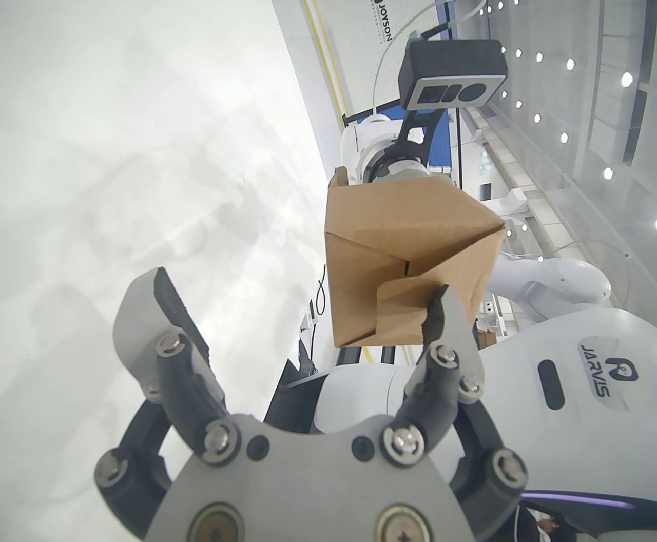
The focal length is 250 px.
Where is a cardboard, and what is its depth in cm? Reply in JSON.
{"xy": [398, 239], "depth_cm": 11.4}
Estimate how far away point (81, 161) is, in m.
0.19
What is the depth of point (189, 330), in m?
0.09
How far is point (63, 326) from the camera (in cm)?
17.7
